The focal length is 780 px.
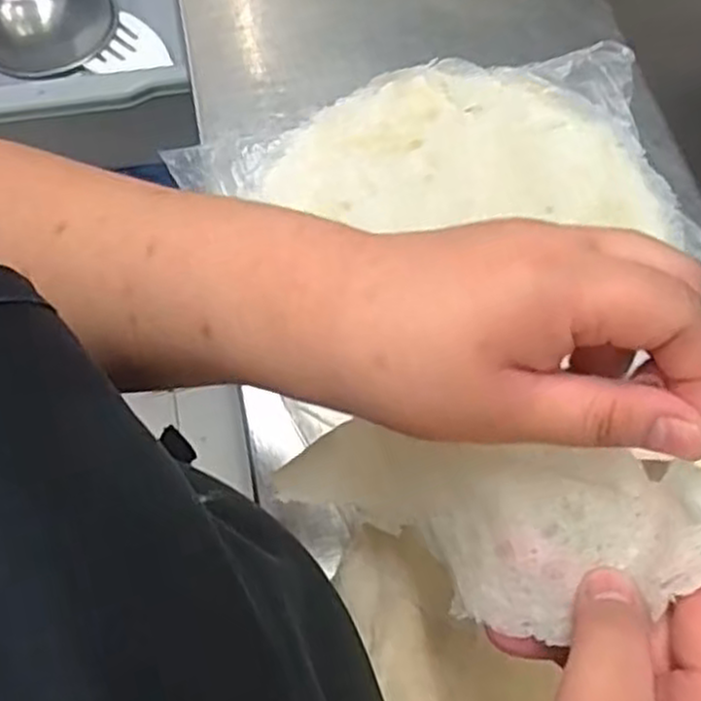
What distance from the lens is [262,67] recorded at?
567 mm

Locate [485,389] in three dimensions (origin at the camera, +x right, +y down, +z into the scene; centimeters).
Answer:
(3.9, 1.1, 22.2)

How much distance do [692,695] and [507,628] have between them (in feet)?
0.20

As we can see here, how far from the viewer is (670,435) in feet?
0.72

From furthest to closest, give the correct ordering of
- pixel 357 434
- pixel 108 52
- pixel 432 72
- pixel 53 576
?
pixel 108 52 → pixel 432 72 → pixel 357 434 → pixel 53 576

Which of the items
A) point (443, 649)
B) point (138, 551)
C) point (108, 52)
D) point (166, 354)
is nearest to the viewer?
point (138, 551)

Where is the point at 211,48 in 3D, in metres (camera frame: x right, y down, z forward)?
(-0.107, -0.235, 0.586)

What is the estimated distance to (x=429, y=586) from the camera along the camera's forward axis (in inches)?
14.87

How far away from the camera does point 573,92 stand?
1.759ft

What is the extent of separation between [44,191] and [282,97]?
0.29 metres

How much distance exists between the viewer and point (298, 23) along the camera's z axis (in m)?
0.57

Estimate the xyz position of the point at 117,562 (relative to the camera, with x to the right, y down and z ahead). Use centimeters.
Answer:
(-5.8, 5.2, 20.2)

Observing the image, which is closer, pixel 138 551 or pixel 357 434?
pixel 138 551

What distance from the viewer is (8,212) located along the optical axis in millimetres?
295

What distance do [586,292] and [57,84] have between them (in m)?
0.60

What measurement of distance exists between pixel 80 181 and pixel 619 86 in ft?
1.30

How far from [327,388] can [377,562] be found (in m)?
0.16

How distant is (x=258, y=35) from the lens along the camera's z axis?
57.2cm

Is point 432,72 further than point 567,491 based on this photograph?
Yes

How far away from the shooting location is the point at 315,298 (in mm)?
240

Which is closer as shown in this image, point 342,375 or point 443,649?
point 342,375

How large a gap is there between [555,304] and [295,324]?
3.11 inches

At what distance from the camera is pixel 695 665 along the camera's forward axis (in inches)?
8.41
